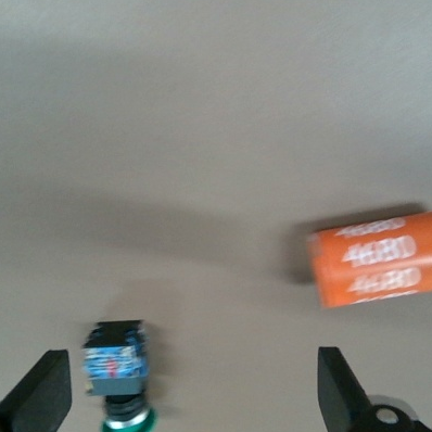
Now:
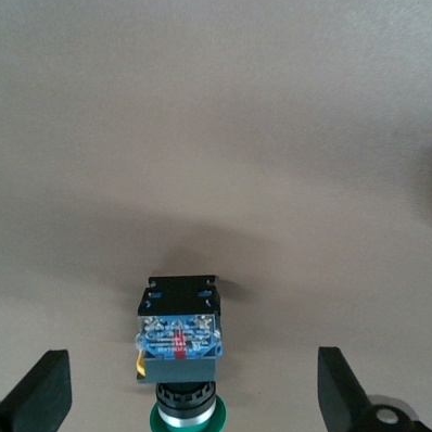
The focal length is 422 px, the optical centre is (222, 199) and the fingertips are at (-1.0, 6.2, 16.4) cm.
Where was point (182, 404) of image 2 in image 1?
[119, 411]
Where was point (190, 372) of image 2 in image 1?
[121, 388]
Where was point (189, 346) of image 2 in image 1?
[118, 368]
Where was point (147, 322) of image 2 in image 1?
[88, 353]
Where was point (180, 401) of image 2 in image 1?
[118, 408]
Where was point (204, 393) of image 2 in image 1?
[134, 403]
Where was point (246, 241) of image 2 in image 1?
[159, 295]
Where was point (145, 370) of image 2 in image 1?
[91, 386]
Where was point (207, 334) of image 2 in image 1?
[130, 360]
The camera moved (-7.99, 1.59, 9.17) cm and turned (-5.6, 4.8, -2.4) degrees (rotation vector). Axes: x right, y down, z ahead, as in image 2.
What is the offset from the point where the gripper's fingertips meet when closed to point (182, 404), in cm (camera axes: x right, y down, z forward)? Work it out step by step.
In image 1: (119, 411)
Lens distortion: small
With the camera's turn undone = (119, 411) rotated by (5.6, -4.8, 2.4) degrees = (78, 361)
Parallax in x = 78 - 182 = -104 px
Pixels from centre = 78 - 222 = -144 px
Depth = (focal length × move right - pixels from centre × move ahead) / parallax = (422 × (-7.99) - (-144) × 9.17) / (-104) = (-3371.78 - (-1320.48)) / (-104) = -2051.3 / (-104) = 19.7 cm
Right of the camera = (x - centre x) × depth / focal length = (182 - 222) × 19.7 / 422 = -1.9 cm
Down from the camera = (y - centre y) × depth / focal length = (404 - 199) × 19.7 / 422 = 9.6 cm
From the fingertips = (right, down, depth) - fingertips = (-1.9, 9.6, 19.7) - (-1.0, 6.2, 16.4) = (-0.9, 3.4, 3.3) cm
If I closed now, would that point be between the fingertips? no
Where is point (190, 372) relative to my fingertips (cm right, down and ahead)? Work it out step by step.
In image 1: (121, 388)
Lens distortion: small
With the camera's turn undone = (121, 388) rotated by (5.6, -4.8, 2.4) degrees = (80, 339)
Parallax in x = 80 - 190 = -110 px
Pixels from centre = 80 - 222 = -142 px
Depth = (focal length × move right - pixels from centre × move ahead) / parallax = (422 × (-7.99) - (-142) × 9.17) / (-110) = (-3371.78 - (-1302.14)) / (-110) = -2069.64 / (-110) = 18.8 cm
Right of the camera = (x - centre x) × depth / focal length = (190 - 222) × 18.8 / 422 = -1.4 cm
Down from the camera = (y - centre y) × depth / focal length = (372 - 199) × 18.8 / 422 = 7.7 cm
From the fingertips = (right, down, depth) - fingertips = (-1.4, 7.7, 18.8) - (-1.0, 6.2, 16.4) = (-0.4, 1.5, 2.4) cm
If I closed now, would that point be between the fingertips? no
